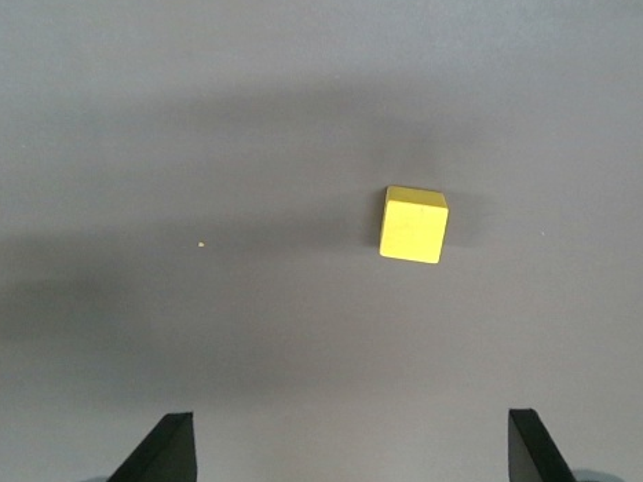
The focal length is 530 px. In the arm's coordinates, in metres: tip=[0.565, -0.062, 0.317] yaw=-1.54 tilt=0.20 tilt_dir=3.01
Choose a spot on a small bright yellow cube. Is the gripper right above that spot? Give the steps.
Small bright yellow cube: at (412, 226)
Where the gripper would land: (382, 181)
Offset right in the picture ≈ 0.025 m
Offset up in the picture ≈ -0.026 m
Picture right, in the arm's axes = (cos(yaw), sin(yaw)) = (cos(-1.54), sin(-1.54)) = (0.031, -1.000)
Picture up, in the arm's axes = (-sin(yaw), cos(yaw)) = (1.000, 0.031)
Move = offset right × picture right + offset up × picture up = 0.025 × (0.031, -1.000) + (-0.026) × (1.000, 0.031) = (-0.025, -0.026) m
Goal = tip + move = (0.565, -0.062) + (-0.025, -0.026) = (0.540, -0.088) m
Length of the move = √((-0.025)² + (-0.026)²) = 0.036 m
Lined up (within 0.02 m)? 0.036 ≥ 0.02, so no
